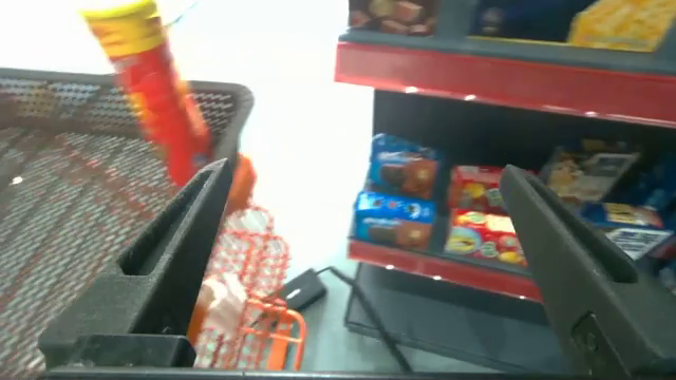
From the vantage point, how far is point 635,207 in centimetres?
43.3

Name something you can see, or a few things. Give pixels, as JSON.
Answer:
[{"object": "cart", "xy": [211, 94]}, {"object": "red chip canister", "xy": [148, 86]}]

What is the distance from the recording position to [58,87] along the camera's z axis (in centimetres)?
41.5
